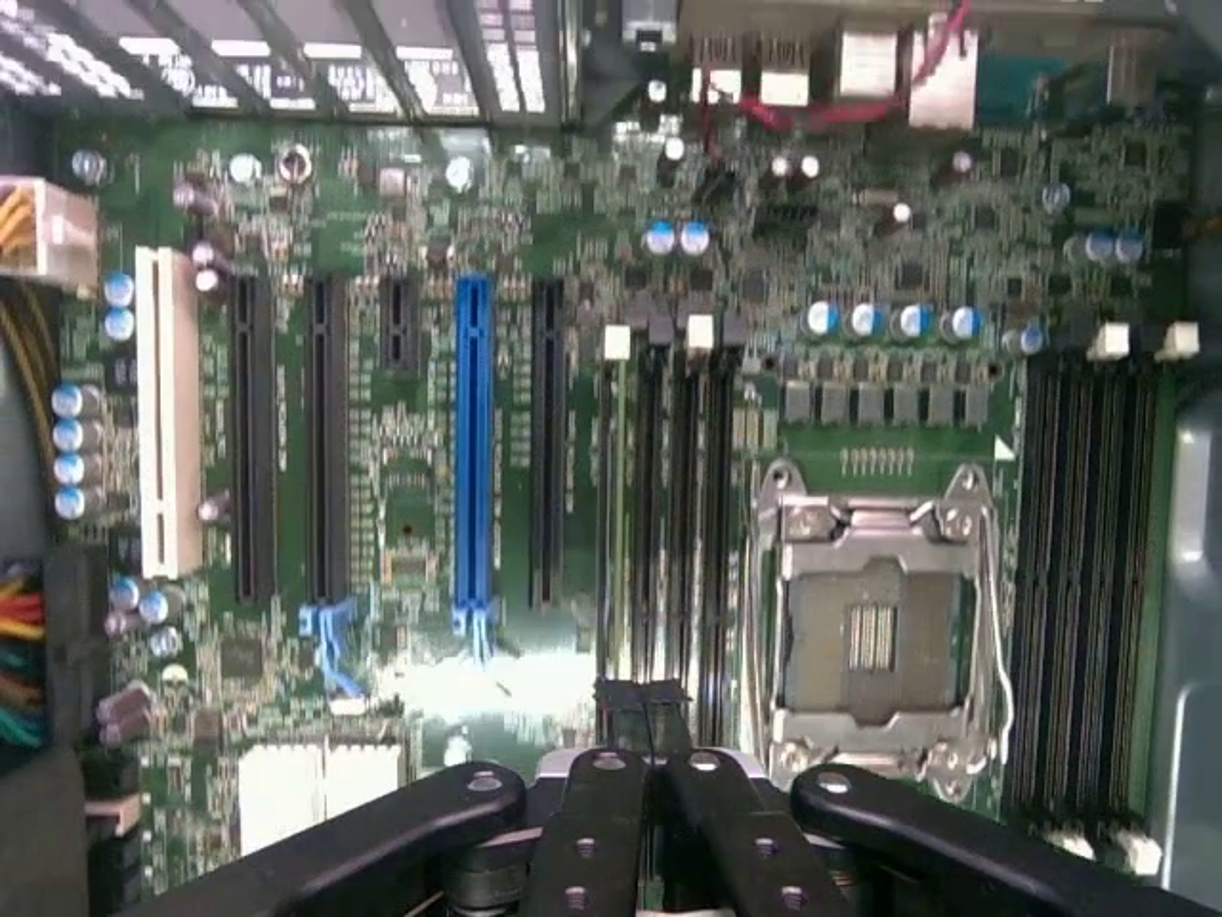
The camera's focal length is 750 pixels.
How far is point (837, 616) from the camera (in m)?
0.221
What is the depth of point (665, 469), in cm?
21.6
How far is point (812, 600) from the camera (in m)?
0.220
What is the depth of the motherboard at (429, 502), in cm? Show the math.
True span ≈ 28.7 cm
Edge pixels: (59, 507), (1072, 495)
Span in the image = √((1072 - 59)² + (507 - 495)²) = 1013 px
Depth = focal length × true span / span in the image = 750 × 28.7 / 1013 = 21.2 cm
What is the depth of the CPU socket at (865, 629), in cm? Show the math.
True span ≈ 6.9 cm
Edge pixels: (772, 634), (999, 624)
Span in the image = √((999 - 772)² + (634 - 624)²) = 227 px
Depth = focal length × true span / span in the image = 750 × 6.9 / 227 = 22.8 cm
